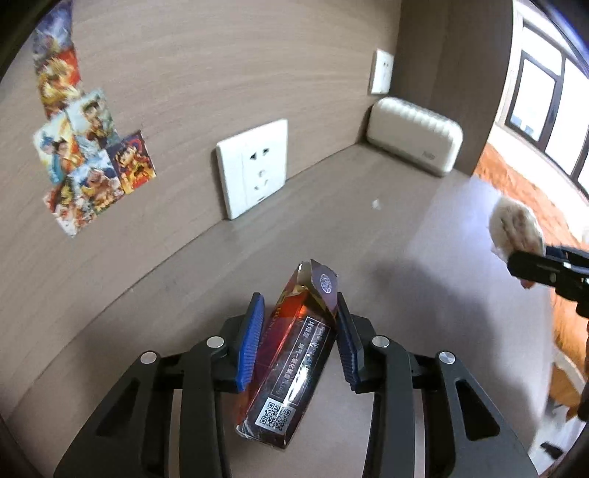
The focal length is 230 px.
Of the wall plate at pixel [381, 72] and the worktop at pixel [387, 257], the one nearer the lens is the worktop.
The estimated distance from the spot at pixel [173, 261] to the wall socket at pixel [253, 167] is 11.9 centimetres.
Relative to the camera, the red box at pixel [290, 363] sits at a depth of 8.4 centimetres.
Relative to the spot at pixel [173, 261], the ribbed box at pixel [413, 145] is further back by 12.7 centimetres.
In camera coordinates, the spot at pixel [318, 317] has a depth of 9.9 centimetres.
